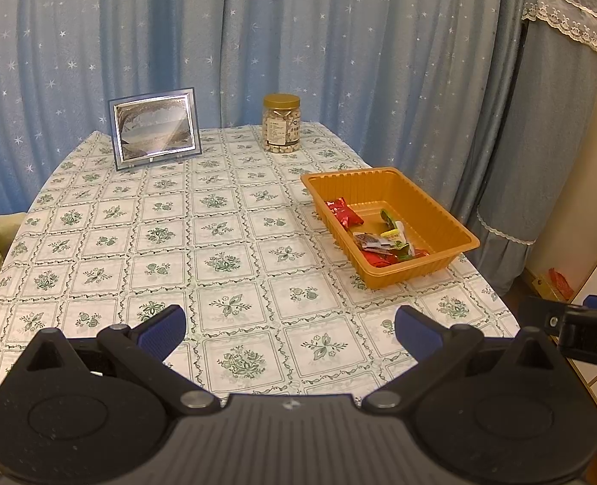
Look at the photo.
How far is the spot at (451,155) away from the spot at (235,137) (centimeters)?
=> Around 102.9 cm.
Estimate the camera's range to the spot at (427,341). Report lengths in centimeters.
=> Its depth is about 10.7 cm.
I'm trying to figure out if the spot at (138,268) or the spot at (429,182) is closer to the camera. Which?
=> The spot at (138,268) is in front.
